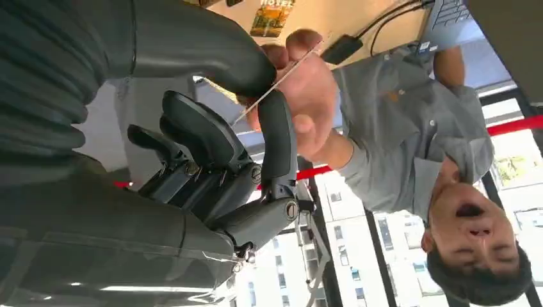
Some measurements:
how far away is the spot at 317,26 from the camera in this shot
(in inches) Roughly 19.0 inches.
